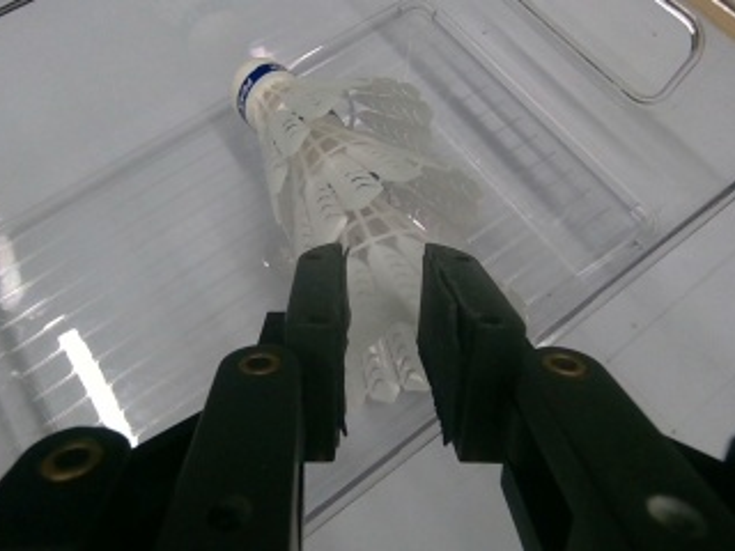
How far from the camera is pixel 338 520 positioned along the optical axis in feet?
0.525

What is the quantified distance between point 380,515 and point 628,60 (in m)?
0.218

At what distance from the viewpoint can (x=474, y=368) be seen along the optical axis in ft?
0.255

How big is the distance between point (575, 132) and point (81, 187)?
20.8cm

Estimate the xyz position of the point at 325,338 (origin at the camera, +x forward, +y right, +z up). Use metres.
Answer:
(0.077, -0.007, -0.010)

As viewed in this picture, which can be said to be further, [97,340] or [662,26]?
[662,26]

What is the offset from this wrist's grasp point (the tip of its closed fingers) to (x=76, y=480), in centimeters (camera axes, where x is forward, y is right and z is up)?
(-5.8, -3.6, -1.7)

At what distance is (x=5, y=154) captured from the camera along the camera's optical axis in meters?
0.206

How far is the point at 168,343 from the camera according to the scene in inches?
6.98

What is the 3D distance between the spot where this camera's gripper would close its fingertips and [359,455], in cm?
7.6

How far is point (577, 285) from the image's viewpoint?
7.47 inches

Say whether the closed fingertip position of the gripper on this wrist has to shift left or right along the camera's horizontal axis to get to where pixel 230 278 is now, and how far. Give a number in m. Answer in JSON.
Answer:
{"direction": "left", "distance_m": 0.055}

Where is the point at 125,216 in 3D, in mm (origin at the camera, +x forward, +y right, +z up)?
(195, -97, 24)

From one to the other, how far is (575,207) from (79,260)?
19.6 cm

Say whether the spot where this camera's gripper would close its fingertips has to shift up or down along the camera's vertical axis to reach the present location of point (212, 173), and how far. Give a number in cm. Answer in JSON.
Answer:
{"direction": "up", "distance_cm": 4.9}

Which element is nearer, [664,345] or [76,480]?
[76,480]

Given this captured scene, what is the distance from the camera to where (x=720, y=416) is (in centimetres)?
17.4

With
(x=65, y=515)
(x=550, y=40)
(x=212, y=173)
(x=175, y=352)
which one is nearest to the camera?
(x=65, y=515)

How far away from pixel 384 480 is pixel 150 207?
13.7cm

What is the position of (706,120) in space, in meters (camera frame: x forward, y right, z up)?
(0.218, 0.143, 0.066)

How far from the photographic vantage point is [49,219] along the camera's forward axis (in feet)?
0.639

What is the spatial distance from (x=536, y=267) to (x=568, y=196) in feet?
0.115

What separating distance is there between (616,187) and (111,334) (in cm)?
20.4

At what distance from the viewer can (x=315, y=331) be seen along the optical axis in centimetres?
7.7

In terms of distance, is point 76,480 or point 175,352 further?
point 175,352

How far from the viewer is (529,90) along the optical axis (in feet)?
0.727

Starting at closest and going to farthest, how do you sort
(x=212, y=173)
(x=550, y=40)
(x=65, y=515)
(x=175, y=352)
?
(x=65, y=515) < (x=175, y=352) < (x=212, y=173) < (x=550, y=40)
